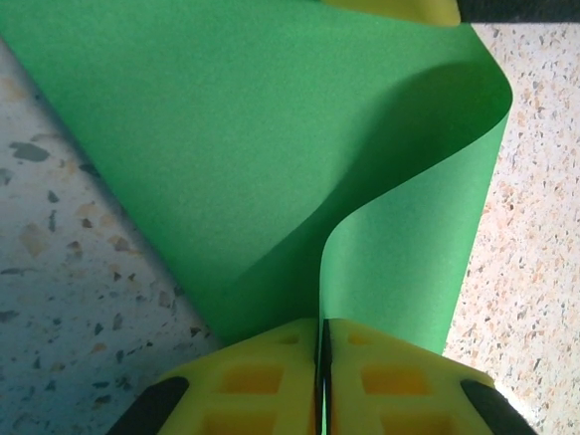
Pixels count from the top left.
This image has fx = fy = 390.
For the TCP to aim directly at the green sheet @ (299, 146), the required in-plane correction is 0.6cm left and 4.3cm up.
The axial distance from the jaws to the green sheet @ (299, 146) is 1.6cm.
